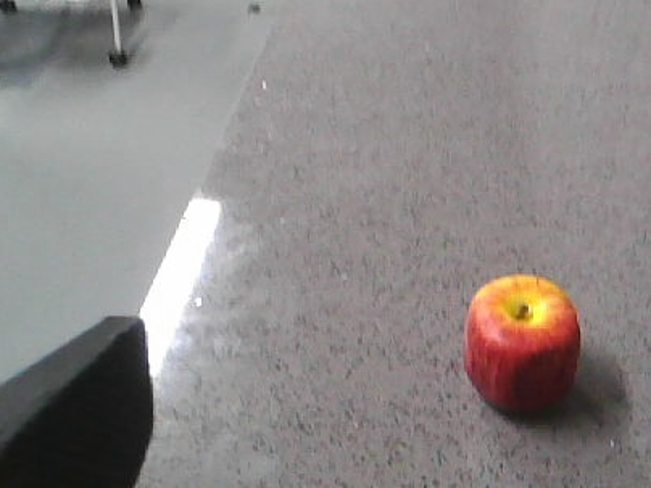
open gripper how much for the apple? I need it in centimetres.
Answer: About 6.2 centimetres.
